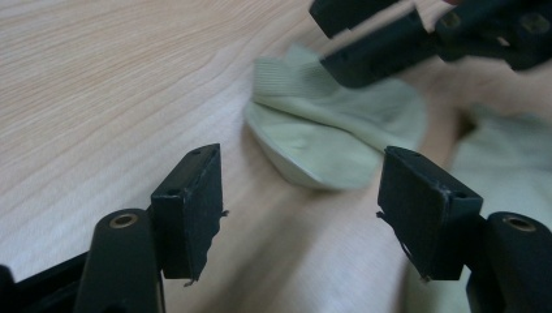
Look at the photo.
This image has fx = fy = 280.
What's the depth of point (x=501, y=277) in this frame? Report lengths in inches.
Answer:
roughly 2.1 in
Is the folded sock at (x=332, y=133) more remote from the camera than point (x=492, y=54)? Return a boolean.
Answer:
true
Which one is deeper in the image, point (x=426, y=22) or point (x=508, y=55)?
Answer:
point (x=426, y=22)
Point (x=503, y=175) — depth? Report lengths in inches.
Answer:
roughly 6.6 in
